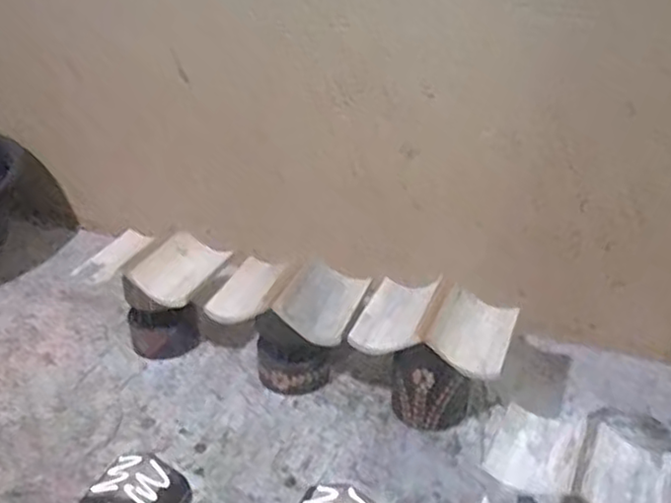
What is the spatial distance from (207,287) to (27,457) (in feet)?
0.795

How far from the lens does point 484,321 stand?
70.8 centimetres

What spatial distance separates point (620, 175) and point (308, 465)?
46.1 cm

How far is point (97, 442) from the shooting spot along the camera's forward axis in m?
0.658

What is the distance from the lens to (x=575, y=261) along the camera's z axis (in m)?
0.838

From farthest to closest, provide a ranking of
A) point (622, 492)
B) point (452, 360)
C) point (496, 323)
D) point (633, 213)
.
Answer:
point (633, 213) > point (496, 323) > point (452, 360) > point (622, 492)

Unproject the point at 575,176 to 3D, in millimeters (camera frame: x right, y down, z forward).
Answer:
(276, -87, 813)

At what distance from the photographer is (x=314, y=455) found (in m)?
0.689

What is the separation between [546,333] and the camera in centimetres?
87.3

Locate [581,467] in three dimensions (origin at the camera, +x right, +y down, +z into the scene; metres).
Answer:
(0.182, 0.160, 0.524)

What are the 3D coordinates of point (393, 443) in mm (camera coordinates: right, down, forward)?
(58, 193, 711)

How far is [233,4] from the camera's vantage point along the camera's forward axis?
87.5 cm

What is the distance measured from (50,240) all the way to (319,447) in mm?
607

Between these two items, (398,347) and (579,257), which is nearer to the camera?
(398,347)

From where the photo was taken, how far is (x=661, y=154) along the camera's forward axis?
758mm

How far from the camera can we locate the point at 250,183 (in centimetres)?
99.3

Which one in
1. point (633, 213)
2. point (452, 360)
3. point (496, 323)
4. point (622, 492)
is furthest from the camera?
point (633, 213)

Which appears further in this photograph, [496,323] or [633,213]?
[633,213]

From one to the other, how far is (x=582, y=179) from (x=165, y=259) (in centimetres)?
49.1

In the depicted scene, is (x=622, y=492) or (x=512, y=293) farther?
(x=512, y=293)

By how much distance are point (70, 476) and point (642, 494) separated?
0.476m

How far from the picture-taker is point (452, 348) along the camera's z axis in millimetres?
650

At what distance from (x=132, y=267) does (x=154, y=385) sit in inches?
5.54
